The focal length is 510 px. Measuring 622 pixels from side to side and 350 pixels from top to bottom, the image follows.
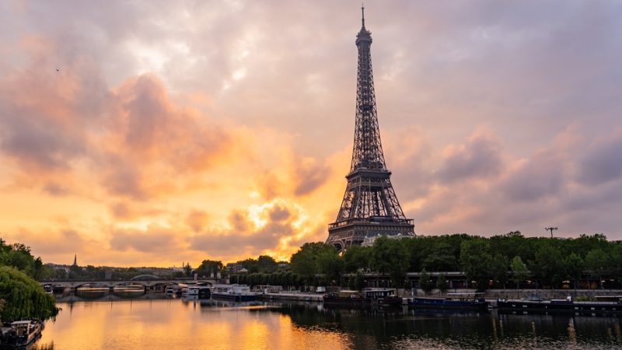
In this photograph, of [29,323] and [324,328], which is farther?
[324,328]

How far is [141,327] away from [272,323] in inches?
727

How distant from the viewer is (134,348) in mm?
52688

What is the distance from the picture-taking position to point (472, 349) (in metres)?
47.8

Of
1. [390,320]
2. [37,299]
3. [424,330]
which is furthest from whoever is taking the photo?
[390,320]

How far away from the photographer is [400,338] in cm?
5478

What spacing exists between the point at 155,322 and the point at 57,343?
23.0m

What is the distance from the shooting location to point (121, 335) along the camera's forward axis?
63.0m

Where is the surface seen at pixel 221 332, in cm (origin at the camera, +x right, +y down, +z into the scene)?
(-1145, 2008, 6500)

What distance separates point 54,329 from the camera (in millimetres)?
68562

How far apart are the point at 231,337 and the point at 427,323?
82.9 feet

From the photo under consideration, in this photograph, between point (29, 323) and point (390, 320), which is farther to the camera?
point (390, 320)

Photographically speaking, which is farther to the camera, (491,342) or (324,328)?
(324,328)

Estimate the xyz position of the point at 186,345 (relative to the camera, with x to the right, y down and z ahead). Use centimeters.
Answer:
(-1328, 1816, 5425)

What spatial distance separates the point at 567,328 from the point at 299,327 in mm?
32448

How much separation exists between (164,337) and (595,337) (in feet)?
155

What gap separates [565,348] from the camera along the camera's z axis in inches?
1816

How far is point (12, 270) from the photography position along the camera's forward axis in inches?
2069

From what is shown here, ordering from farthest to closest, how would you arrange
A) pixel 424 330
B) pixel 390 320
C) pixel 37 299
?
pixel 390 320, pixel 424 330, pixel 37 299

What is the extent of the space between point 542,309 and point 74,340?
6424 cm

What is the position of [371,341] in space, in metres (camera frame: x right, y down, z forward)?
(6.37, 17.55, 53.88)

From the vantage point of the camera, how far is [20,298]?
158 ft

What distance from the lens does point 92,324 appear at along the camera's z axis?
75.7 m
